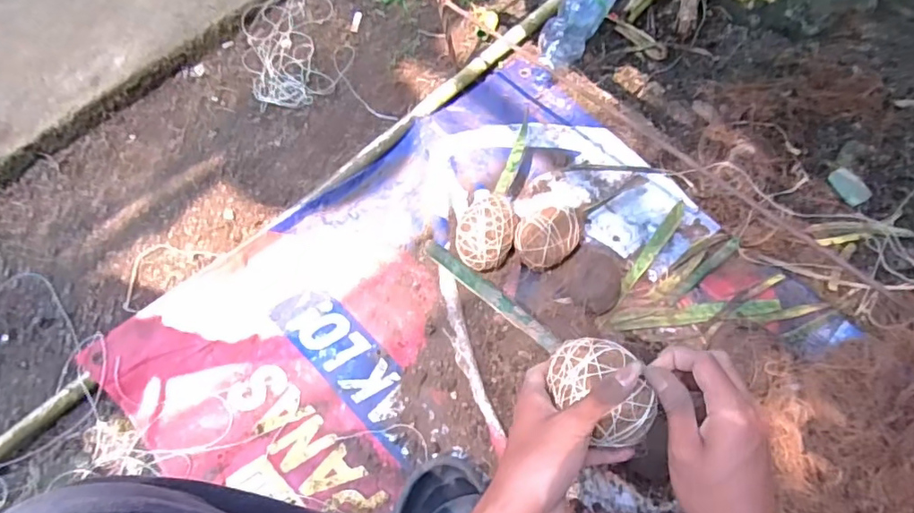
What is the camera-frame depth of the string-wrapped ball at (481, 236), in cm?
69.4
